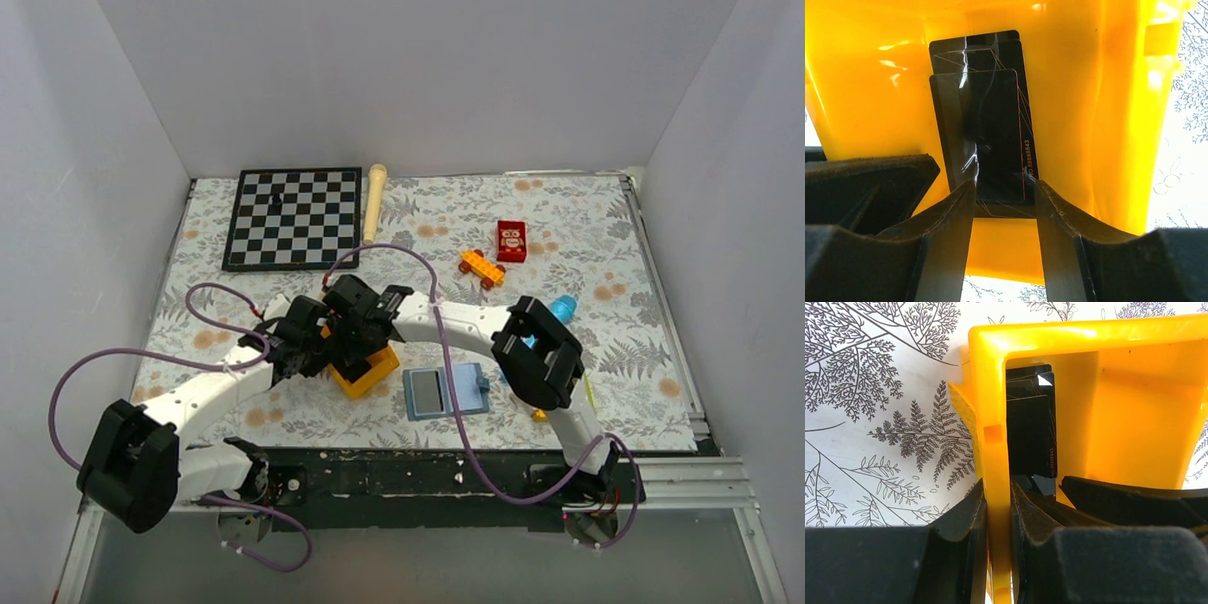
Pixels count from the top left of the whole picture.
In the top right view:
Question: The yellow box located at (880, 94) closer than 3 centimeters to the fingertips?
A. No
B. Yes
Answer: A

